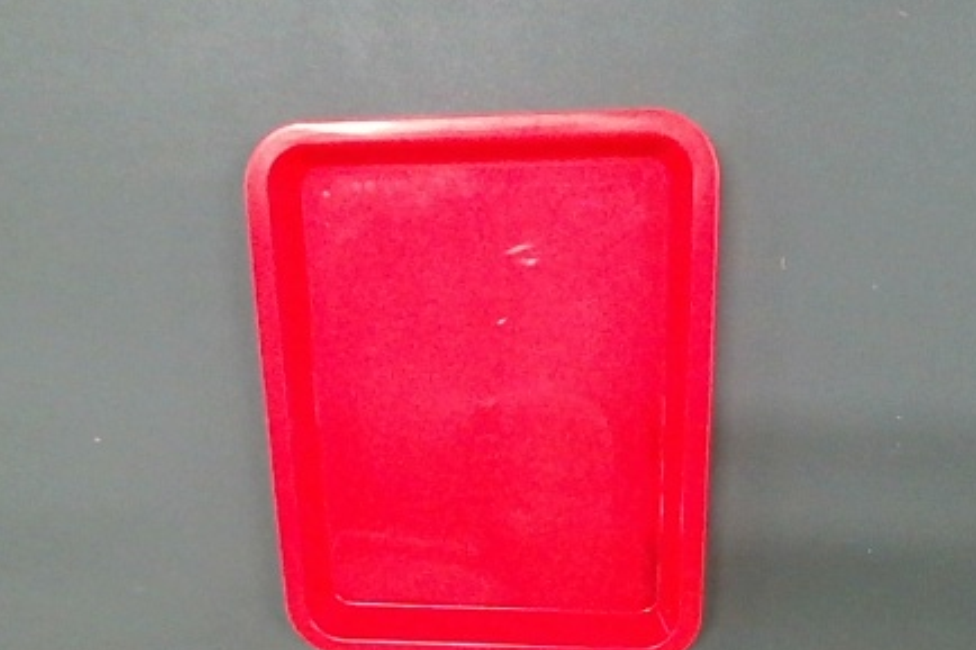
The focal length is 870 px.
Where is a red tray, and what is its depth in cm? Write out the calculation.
Position in the image: (489, 286)
Opposite edges: (266, 387), (709, 387)
Size in pixels = 709 - 266 = 443 px
True size: about 26.5 cm
Distance = focal length * true size / size in pixels = 870 * 26.5 / 443 = 52.0 cm
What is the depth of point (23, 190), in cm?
53.9
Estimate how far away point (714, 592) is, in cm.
55.8
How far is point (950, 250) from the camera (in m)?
0.49
